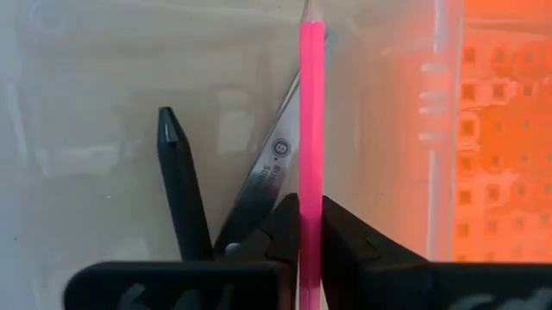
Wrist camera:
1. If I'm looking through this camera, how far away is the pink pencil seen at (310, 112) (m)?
0.083 meters.
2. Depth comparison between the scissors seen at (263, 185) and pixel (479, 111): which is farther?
Pixel (479, 111).
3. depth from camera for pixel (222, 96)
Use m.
0.097 meters.
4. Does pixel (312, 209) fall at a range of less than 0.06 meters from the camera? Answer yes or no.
No.
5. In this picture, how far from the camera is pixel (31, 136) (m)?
0.081 meters.
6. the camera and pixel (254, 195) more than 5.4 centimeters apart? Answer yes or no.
Yes.
